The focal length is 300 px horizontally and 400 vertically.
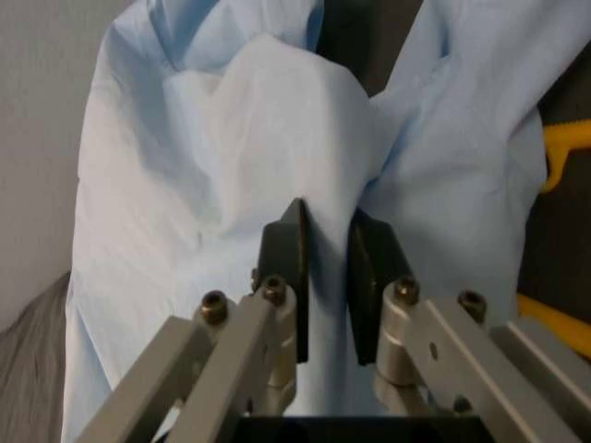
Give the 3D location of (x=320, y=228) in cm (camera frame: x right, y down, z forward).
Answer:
(1.2, 0.2, 12.8)

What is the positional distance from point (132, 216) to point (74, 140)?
26.0 centimetres

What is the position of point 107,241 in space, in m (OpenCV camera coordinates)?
(-0.149, 0.011, 0.242)

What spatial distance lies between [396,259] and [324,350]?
42 mm

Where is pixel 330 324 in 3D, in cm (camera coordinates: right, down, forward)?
(1.6, 3.1, 12.4)

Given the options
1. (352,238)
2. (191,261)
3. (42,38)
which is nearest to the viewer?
(352,238)

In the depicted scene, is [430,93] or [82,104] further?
[82,104]

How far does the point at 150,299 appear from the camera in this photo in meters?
0.22

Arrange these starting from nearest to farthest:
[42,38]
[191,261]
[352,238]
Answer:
[352,238]
[191,261]
[42,38]

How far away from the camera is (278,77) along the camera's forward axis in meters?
0.15

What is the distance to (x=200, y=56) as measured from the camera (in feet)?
0.81

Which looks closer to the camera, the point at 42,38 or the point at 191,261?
the point at 191,261

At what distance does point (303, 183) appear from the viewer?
0.451ft

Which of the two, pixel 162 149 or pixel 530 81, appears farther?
pixel 162 149

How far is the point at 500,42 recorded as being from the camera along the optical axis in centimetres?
14.8

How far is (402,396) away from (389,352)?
0.01 m

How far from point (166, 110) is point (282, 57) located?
0.12 m

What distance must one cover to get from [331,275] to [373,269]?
25mm

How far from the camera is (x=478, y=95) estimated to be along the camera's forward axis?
15.2cm

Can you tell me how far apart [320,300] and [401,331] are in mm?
39

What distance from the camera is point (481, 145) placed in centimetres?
14.9

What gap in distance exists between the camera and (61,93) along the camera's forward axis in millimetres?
355

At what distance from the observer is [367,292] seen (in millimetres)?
105
